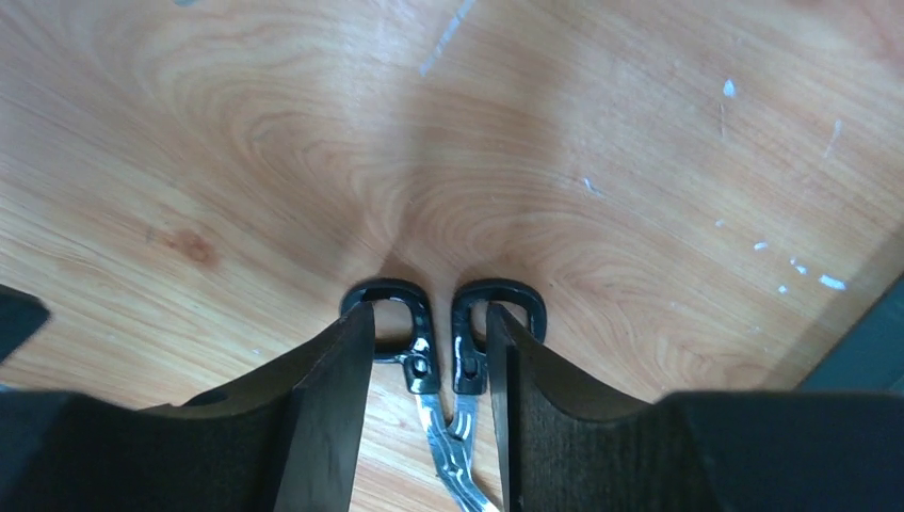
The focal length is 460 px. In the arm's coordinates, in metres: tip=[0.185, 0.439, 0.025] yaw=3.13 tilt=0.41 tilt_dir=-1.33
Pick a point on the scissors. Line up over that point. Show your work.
Scissors: at (450, 437)
Going straight down, the gripper lands at: (430, 309)
Error right in the image ≈ 0.007 m
Error up in the image ≈ -0.061 m
Image right, in the arm's axes = (cos(yaw), sin(yaw)) = (cos(3.13), sin(3.13)) = (-1.000, 0.012)
Image up, in the arm's axes = (-sin(yaw), cos(yaw)) = (-0.012, -1.000)
Move = error right × image right + error up × image up = 0.007 × (-1.000, 0.012) + (-0.061) × (-0.012, -1.000) = (-0.006, 0.061) m
New position = tip + move = (0.185, 0.439) + (-0.006, 0.061) = (0.179, 0.500) m
Length of the move = √((-0.006)² + 0.061²) = 0.061 m
Already lined up (within 0.02 m)? 0.061 ≥ 0.02, so no
